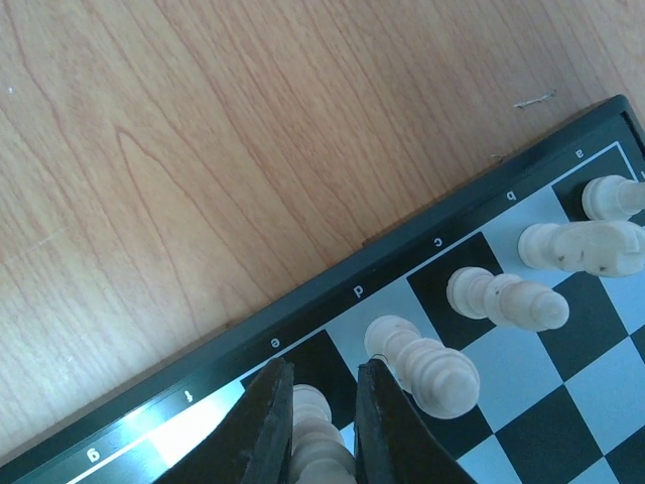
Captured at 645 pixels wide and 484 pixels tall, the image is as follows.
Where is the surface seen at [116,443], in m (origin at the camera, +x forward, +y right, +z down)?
(0.119, -0.063, 0.062)

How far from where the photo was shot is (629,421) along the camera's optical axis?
0.473 feet

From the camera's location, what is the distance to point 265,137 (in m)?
0.143

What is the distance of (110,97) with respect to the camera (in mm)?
135

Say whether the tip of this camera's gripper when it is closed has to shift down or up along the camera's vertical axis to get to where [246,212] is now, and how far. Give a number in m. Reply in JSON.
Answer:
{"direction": "up", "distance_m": 0.044}

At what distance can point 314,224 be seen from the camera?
14.5 centimetres

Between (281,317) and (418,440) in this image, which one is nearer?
(418,440)

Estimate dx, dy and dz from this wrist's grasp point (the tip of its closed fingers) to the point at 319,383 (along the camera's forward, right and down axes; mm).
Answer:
(33, -2, 12)

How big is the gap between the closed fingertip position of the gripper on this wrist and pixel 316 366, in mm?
33

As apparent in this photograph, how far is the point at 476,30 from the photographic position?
0.508ft

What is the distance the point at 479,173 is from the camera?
0.153 meters

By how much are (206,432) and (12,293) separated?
0.261ft

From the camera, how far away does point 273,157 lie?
0.470 ft

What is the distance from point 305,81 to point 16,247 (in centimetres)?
11.5

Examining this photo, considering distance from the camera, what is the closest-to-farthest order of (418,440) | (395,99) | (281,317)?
1. (418,440)
2. (281,317)
3. (395,99)

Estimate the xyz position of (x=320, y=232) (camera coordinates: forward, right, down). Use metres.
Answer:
(0.145, -0.001, -0.003)

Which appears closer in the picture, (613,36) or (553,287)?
(553,287)

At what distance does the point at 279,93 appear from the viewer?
0.471 ft

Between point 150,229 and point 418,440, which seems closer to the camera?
point 418,440

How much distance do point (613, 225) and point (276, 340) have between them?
0.335 feet

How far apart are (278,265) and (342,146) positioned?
0.163 ft

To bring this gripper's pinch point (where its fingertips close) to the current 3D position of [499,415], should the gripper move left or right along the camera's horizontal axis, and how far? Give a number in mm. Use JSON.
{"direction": "right", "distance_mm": 60}

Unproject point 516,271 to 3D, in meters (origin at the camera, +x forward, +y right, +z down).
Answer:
(0.138, 0.068, 0.011)

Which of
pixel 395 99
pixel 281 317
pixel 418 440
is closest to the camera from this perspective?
pixel 418 440

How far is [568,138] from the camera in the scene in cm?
14.2

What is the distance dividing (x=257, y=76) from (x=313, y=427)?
11.7 cm

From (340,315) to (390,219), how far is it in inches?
1.69
